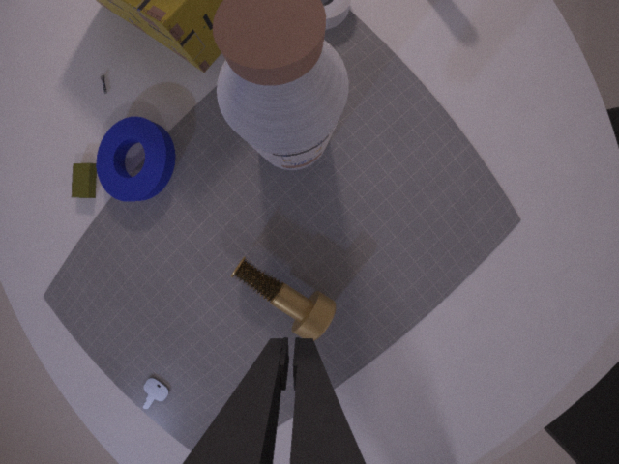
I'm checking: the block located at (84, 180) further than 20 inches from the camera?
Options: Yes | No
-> No
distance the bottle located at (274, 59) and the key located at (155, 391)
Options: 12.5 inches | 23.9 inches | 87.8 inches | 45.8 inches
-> 12.5 inches
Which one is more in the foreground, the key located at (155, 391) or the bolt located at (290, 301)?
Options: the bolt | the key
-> the bolt
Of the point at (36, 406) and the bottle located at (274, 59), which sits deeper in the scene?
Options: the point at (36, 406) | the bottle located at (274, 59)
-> the point at (36, 406)
